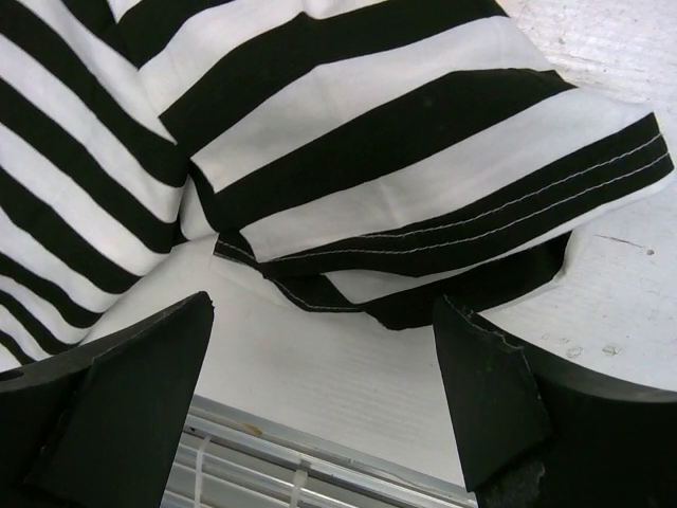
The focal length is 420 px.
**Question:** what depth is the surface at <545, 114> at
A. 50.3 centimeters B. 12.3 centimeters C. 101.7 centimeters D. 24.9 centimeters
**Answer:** B

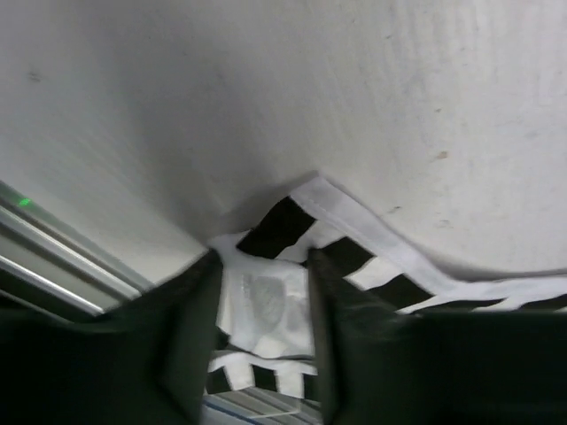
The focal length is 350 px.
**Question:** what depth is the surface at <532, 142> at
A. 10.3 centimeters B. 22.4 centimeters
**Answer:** A

